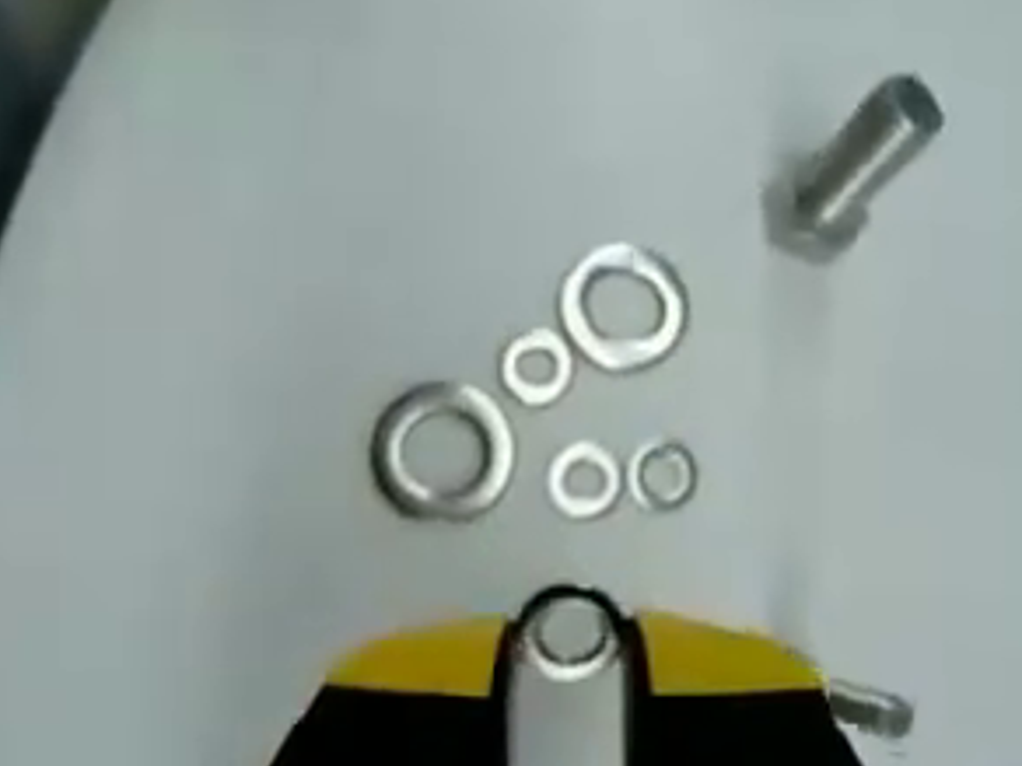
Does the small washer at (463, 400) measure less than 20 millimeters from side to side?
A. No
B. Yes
A
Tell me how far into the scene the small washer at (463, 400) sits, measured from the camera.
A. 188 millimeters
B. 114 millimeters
A
